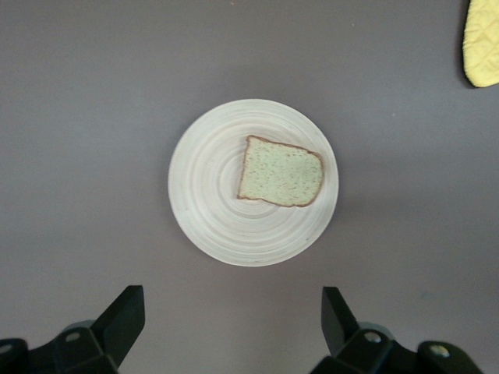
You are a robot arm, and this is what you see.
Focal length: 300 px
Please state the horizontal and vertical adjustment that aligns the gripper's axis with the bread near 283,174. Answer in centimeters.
right 6.6, up 5.7
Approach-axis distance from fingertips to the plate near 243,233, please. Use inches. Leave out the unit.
16.0
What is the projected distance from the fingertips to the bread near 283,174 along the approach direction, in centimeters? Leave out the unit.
38.2
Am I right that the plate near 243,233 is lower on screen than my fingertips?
no
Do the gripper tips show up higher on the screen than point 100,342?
yes
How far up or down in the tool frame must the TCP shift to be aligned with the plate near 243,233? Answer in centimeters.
down 5.5
